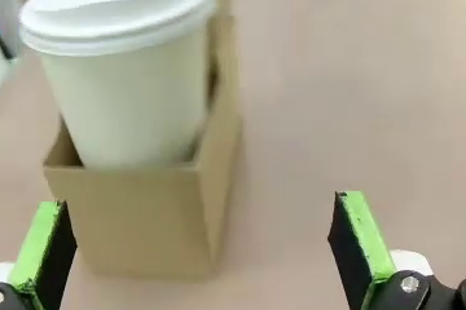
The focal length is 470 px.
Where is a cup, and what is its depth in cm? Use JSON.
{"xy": [121, 71], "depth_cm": 18.8}
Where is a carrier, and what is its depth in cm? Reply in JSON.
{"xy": [150, 213], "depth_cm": 23.7}
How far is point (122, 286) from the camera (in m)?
0.265
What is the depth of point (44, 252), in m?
0.110
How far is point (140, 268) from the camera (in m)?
0.265
